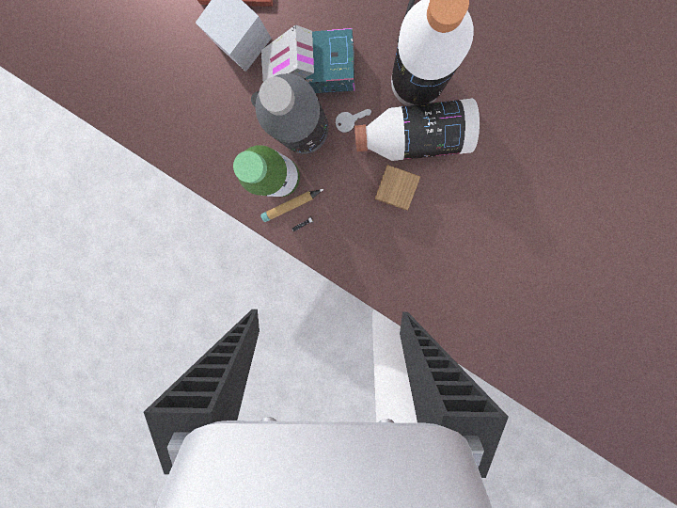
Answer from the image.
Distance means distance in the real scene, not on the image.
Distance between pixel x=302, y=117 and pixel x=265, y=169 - 6.3 centimeters
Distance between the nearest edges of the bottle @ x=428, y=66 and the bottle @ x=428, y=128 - 0.5 centimeters
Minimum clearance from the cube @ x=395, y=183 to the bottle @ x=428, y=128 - 0.8 centimeters
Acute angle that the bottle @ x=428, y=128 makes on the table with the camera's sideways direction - 5°
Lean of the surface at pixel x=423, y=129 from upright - 84°
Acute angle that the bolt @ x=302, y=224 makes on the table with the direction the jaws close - 30°
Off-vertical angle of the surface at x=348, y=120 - 89°
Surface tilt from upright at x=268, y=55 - 46°
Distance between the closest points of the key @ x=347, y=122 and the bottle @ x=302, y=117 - 0.9 centimeters
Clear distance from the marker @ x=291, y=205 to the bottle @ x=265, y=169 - 0.7 centimeters
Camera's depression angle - 80°
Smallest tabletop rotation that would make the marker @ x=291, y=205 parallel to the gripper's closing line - 26°
